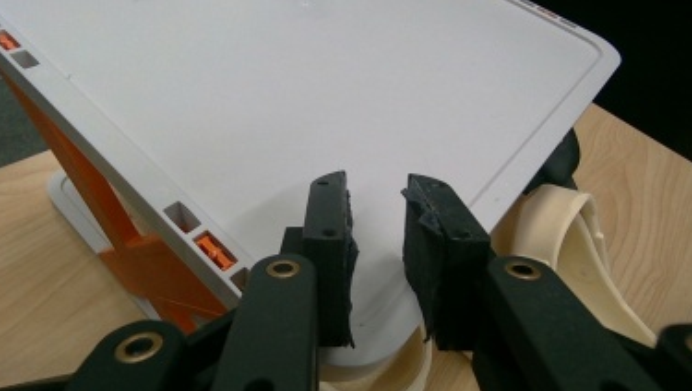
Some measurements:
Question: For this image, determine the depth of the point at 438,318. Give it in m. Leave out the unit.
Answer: 0.079

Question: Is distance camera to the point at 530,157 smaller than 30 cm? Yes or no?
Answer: yes

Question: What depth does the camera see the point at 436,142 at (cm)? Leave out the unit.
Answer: 14.3

